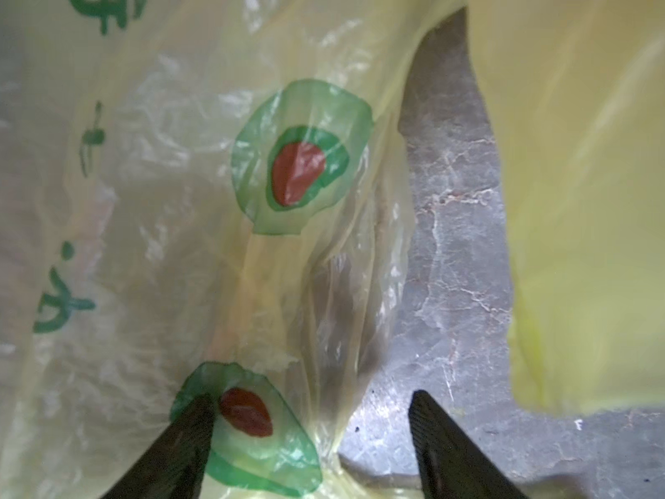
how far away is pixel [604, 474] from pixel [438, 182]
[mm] ~162 mm
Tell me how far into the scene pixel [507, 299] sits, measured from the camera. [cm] ~12.4 cm
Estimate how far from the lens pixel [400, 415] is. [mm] ~115 mm
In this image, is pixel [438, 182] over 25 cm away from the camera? no
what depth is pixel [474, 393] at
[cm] ~12.3 cm
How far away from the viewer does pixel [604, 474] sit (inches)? ~5.9 in
